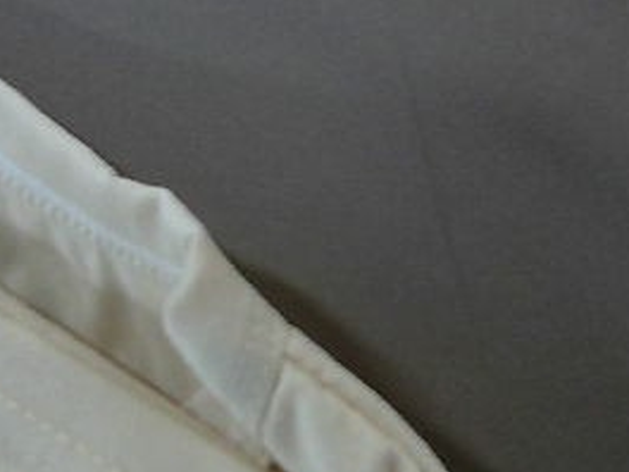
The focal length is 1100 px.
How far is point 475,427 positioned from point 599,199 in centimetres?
4.4

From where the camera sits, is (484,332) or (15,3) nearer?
(484,332)

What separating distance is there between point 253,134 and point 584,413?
0.075 meters

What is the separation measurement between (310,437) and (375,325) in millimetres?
27

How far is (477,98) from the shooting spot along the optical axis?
0.616ft

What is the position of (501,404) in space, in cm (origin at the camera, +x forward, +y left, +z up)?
(18.8, -3.2, -2.9)

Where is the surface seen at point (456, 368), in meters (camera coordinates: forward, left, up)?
(0.190, -0.024, -0.023)

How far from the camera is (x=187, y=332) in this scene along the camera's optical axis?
183 millimetres

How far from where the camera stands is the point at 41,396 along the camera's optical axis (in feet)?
0.628

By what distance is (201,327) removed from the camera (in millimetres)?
182

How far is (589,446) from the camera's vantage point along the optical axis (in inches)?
7.24

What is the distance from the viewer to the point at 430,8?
19.0 cm

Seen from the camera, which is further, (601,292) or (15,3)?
(15,3)

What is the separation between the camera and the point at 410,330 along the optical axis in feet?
0.629

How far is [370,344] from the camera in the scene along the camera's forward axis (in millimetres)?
194

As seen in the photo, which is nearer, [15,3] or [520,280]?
[520,280]

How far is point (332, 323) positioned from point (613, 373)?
49mm

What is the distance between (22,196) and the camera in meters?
0.202

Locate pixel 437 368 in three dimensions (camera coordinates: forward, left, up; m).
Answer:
(0.191, -0.021, -0.023)

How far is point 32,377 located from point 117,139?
0.045 metres
